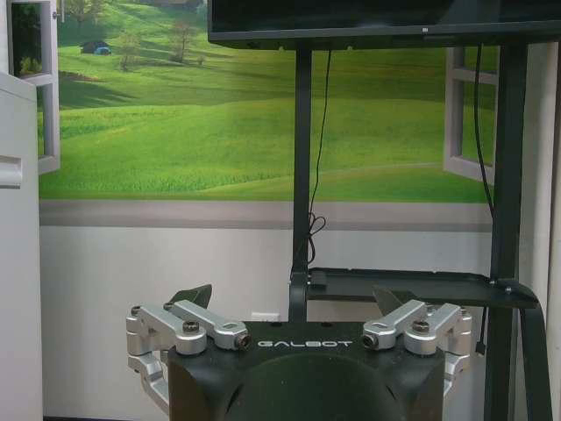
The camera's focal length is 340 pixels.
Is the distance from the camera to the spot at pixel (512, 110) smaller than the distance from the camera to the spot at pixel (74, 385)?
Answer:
Yes
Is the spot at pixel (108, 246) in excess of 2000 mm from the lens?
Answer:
No
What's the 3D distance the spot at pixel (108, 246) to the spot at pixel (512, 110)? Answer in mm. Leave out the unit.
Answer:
1185
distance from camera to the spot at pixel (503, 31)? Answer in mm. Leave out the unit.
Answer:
721
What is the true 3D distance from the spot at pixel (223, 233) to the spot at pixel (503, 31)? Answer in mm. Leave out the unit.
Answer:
846
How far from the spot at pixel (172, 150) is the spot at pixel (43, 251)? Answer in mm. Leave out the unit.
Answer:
531
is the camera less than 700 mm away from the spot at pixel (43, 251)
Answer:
No
